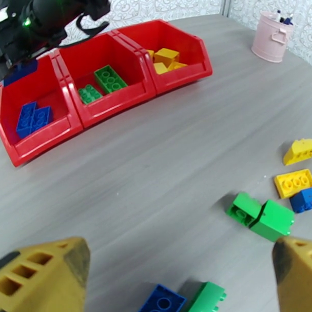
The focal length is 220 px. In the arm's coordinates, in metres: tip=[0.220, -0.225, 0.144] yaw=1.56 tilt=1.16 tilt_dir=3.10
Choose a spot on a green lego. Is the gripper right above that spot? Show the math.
Green lego: pixel (208, 296)
Spot straight below the gripper: (169, 277)
Error right in the picture ≈ 0.036 m
Error up in the picture ≈ -0.024 m
Picture right, in the arm's axes = (cos(yaw), sin(yaw)) = (cos(1.56), sin(1.56)) = (0.011, 1.000)
Picture up, in the arm's axes = (-sin(yaw), cos(yaw)) = (-1.000, 0.011)
Move = error right × picture right + error up × picture up = 0.036 × (0.011, 1.000) + (-0.024) × (-1.000, 0.011) = (0.024, 0.036) m
New position = tip + move = (0.220, -0.225) + (0.024, 0.036) = (0.244, -0.189) m
Length of the move = √(0.024² + 0.036²) = 0.043 m
Lined up (within 0.02 m)? 0.043 ≥ 0.02, so no
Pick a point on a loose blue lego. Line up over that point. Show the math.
Loose blue lego: pixel (163, 300)
Spot straight below the gripper: (169, 277)
Error right in the picture ≈ -0.006 m
Error up in the picture ≈ -0.027 m
Picture right, in the arm's axes = (cos(yaw), sin(yaw)) = (cos(1.56), sin(1.56)) = (0.011, 1.000)
Picture up, in the arm's axes = (-sin(yaw), cos(yaw)) = (-1.000, 0.011)
Move = error right × picture right + error up × picture up = -0.006 × (0.011, 1.000) + (-0.027) × (-1.000, 0.011) = (0.027, -0.006) m
New position = tip + move = (0.220, -0.225) + (0.027, -0.006) = (0.247, -0.231) m
Length of the move = √(0.027² + (-0.006)²) = 0.028 m
Lined up before the move (within 0.02 m)? 0.028 ≥ 0.02, so no
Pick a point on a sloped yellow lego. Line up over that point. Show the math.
Sloped yellow lego: pixel (301, 151)
Spot straight below the gripper: (169, 277)
Error right in the picture ≈ 0.187 m
Error up in the picture ≈ 0.151 m
Picture right, in the arm's axes = (cos(yaw), sin(yaw)) = (cos(1.56), sin(1.56)) = (0.011, 1.000)
Picture up, in the arm's axes = (-sin(yaw), cos(yaw)) = (-1.000, 0.011)
Move = error right × picture right + error up × picture up = 0.187 × (0.011, 1.000) + 0.151 × (-1.000, 0.011) = (-0.149, 0.189) m
New position = tip + move = (0.220, -0.225) + (-0.149, 0.189) = (0.071, -0.036) m
Length of the move = √((-0.149)² + 0.189²) = 0.241 m
Lined up before the move (within 0.02 m)? 0.241 ≥ 0.02, so no
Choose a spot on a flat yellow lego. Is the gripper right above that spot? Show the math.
Flat yellow lego: pixel (294, 182)
Spot straight below the gripper: (169, 277)
Error right in the picture ≈ 0.175 m
Error up in the picture ≈ 0.114 m
Picture right, in the arm's axes = (cos(yaw), sin(yaw)) = (cos(1.56), sin(1.56)) = (0.011, 1.000)
Picture up, in the arm's axes = (-sin(yaw), cos(yaw)) = (-1.000, 0.011)
Move = error right × picture right + error up × picture up = 0.175 × (0.011, 1.000) + 0.114 × (-1.000, 0.011) = (-0.112, 0.176) m
New position = tip + move = (0.220, -0.225) + (-0.112, 0.176) = (0.108, -0.049) m
Length of the move = √((-0.112)² + 0.176²) = 0.209 m
Lined up (within 0.02 m)? 0.209 ≥ 0.02, so no
